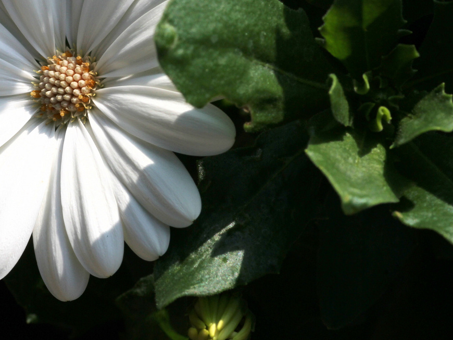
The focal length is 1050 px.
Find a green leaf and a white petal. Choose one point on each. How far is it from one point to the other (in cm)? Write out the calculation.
Green leaf: at (240, 217), depth: about 15.6 cm
White petal: at (57, 246), depth: about 15.5 cm
Difference across the image: about 2.8 cm
Depth difference = 15.6 - 15.5 = 0.1 cm
Total distance = sqrt(difference across the image^2 + depth difference^2) = sqrt(2.8^2 + 0.1^2) = 2.8 cm
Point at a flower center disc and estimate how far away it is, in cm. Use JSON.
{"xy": [65, 87], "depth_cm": 16.9}
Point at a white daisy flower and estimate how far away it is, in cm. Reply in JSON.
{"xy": [50, 93], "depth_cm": 17.0}
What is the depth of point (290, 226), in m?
0.16
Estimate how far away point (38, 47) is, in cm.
17.0
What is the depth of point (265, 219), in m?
0.16
